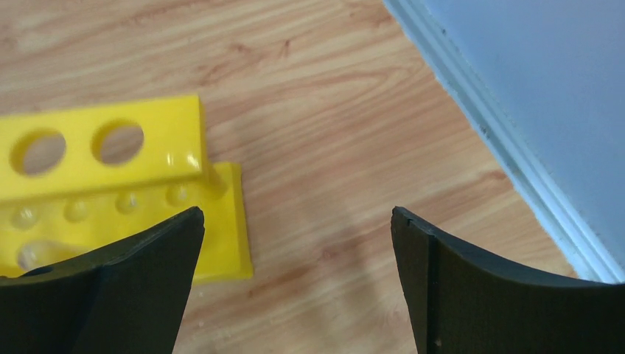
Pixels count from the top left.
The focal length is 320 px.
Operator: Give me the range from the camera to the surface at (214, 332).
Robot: Close to 7.5 inches.
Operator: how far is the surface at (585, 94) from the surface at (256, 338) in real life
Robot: That's roughly 11.4 inches.
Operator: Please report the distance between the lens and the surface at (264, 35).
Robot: 10.6 inches, roughly.
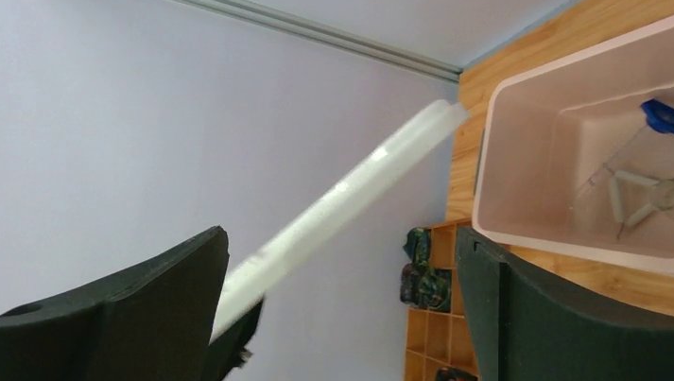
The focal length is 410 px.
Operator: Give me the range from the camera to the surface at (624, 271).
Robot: Close to 18.6 inches.
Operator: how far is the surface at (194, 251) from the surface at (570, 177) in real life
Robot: That's roughly 23.0 inches.
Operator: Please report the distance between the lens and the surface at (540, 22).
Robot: 27.5 inches, roughly.
